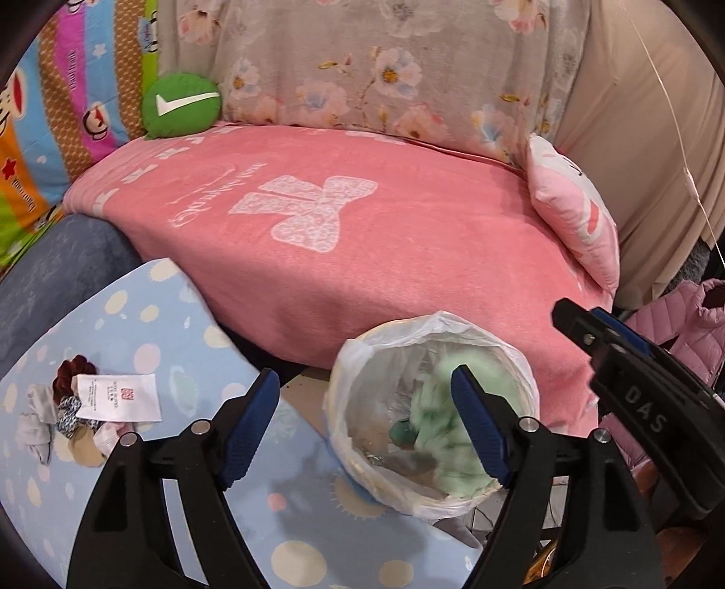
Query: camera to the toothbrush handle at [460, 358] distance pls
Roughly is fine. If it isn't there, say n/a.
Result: n/a
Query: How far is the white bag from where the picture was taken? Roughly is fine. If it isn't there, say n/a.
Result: 11 inches
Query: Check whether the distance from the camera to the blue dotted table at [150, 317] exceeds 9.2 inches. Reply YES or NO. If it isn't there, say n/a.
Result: YES
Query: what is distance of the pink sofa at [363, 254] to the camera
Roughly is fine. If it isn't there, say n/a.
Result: 16 inches
